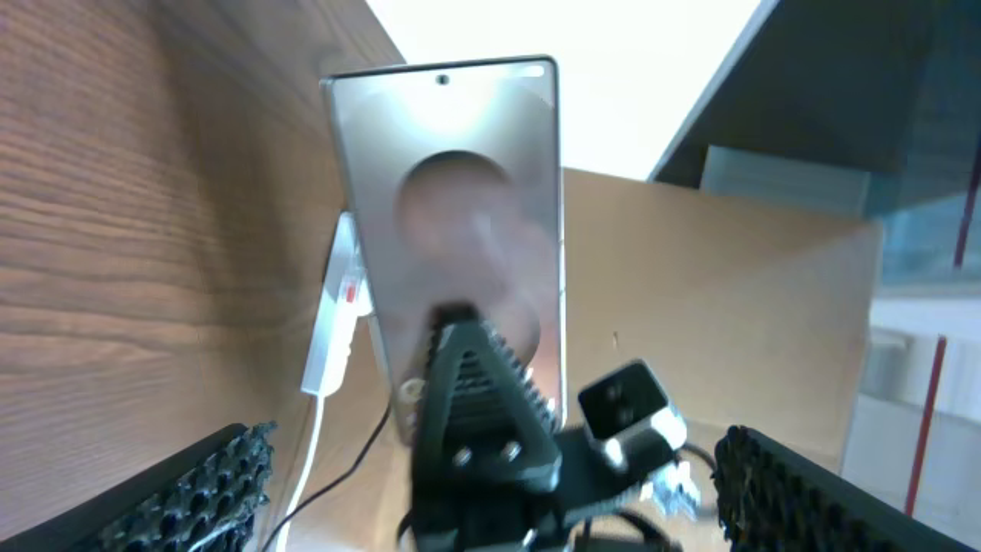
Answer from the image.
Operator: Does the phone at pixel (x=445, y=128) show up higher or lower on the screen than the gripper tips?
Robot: Higher
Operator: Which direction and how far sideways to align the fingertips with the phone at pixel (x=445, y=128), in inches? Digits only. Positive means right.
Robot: -0.7
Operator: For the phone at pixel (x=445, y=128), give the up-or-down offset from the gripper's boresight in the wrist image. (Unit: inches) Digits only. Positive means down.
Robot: -1.6
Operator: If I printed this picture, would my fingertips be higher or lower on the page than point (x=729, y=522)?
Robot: Higher
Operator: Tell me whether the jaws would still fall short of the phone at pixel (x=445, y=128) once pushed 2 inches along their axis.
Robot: Yes
